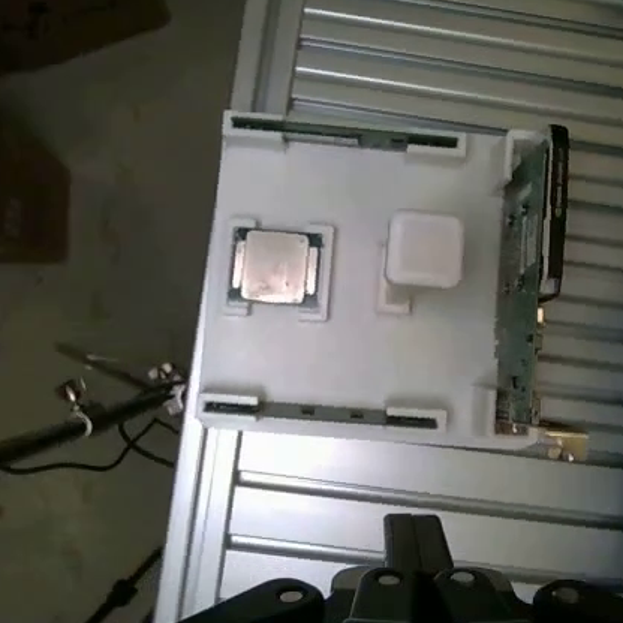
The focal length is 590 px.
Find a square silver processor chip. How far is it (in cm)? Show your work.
Location: (274, 262)
Opposite edges: (234, 263), (316, 270)
Size in the image = √((316 - 234)² + (270 - 263)²) = 82 px
True size ≈ 4.9 cm
Depth = focal length × true size / size in the image = 590 × 4.9 / 82 = 35.3 cm
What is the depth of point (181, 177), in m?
1.207
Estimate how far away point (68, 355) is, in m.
1.190
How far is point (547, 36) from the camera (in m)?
0.384
